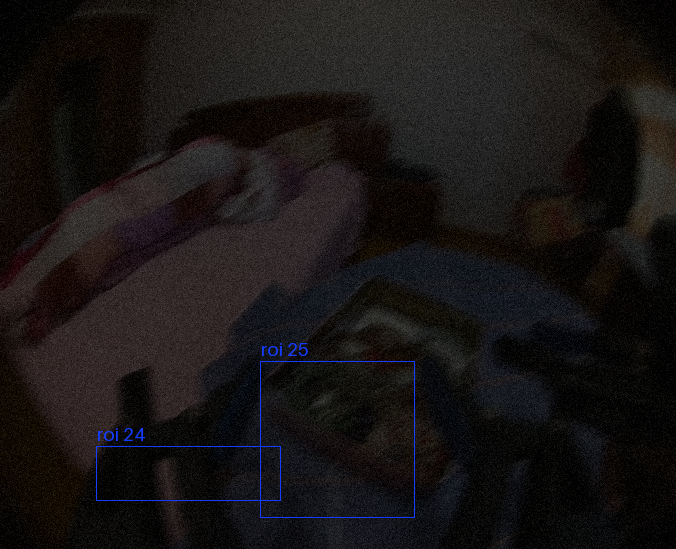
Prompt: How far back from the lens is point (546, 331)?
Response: 16.2 centimetres

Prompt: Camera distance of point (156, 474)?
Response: 5.5 centimetres

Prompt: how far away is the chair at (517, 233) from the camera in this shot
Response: 124.8 centimetres

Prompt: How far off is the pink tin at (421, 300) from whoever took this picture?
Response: 29.7 centimetres

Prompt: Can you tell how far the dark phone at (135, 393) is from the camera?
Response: 31.9 centimetres

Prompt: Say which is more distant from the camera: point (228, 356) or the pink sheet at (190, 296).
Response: the pink sheet at (190, 296)

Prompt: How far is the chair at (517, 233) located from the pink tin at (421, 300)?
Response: 138.8 centimetres

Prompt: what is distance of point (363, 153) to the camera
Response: 167.1 centimetres

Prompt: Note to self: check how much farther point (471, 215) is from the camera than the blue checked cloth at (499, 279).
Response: 158.3 centimetres

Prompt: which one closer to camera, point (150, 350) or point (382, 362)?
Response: point (382, 362)

